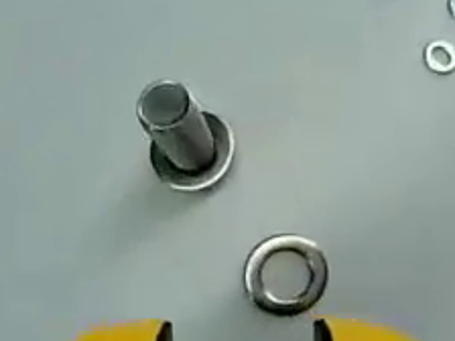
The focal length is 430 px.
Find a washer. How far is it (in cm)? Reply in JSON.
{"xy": [281, 244], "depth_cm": 18.4}
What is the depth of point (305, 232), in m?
0.186
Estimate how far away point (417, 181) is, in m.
0.190
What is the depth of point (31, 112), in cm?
21.5
